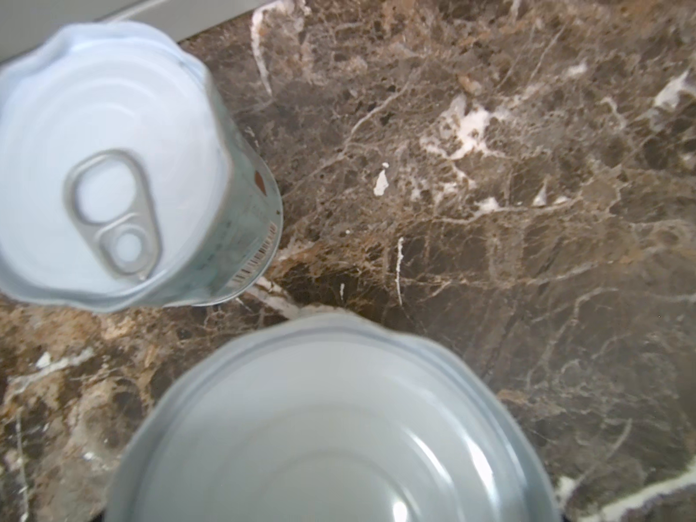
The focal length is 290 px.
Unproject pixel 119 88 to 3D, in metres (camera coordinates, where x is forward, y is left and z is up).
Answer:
(0.074, 0.061, 0.043)

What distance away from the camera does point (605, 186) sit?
5.35 inches

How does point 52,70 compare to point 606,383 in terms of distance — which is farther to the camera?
point 606,383

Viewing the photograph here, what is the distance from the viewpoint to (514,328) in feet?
0.426

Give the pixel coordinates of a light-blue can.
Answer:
(331, 434)

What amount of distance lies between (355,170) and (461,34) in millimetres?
81

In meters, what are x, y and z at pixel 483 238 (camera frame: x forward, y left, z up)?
(0.133, -0.059, 0.009)

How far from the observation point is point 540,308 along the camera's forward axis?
0.131m

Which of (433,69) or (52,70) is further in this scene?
(433,69)

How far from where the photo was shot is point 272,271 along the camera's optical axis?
0.131 metres

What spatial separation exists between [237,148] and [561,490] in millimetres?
171

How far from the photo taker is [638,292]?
0.433 ft

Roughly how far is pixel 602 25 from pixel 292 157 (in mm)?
155

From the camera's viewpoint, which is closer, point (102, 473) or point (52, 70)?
point (52, 70)

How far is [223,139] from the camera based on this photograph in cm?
7.3

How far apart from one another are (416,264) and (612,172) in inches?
3.71

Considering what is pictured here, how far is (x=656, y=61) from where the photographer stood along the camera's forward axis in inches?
5.57

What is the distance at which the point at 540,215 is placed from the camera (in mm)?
135
